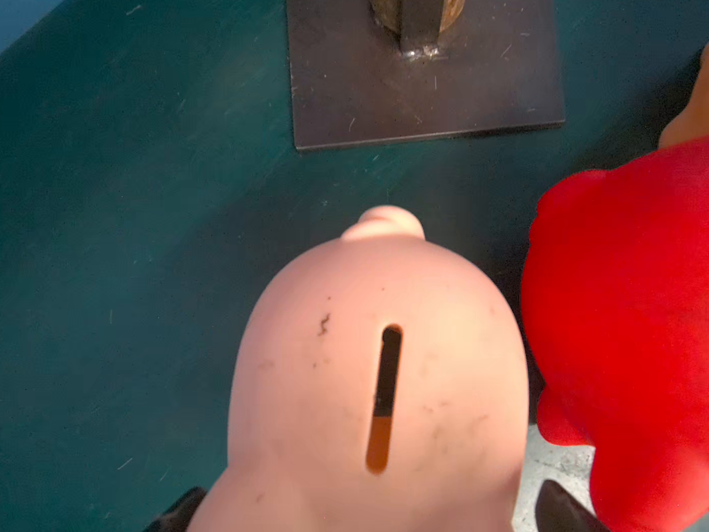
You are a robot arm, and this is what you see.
Input: How far off is the red piggy bank near (694, 269) from the fingertips in each gripper direction?
Output: Right by 8.4 cm / up by 5.1 cm / forward by 1.8 cm
Input: How far off is the dark base plate near (366, 96) from the fingertips in each gripper direction?
Output: Left by 0.2 cm / up by 8.9 cm / forward by 14.3 cm
